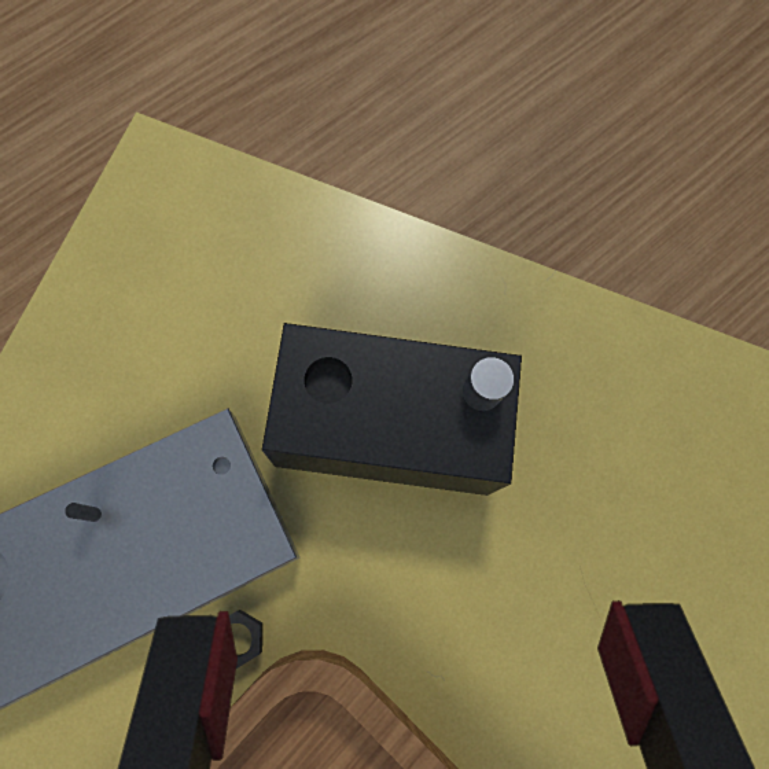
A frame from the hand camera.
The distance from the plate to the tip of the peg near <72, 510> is 2 cm.
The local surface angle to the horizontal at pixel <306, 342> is 0 degrees.
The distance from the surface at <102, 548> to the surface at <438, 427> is 12 cm.
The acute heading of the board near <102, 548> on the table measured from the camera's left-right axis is 27 degrees.
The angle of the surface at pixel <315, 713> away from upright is 90 degrees.
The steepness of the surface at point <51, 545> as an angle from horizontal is 0 degrees.
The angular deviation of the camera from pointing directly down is 15 degrees.
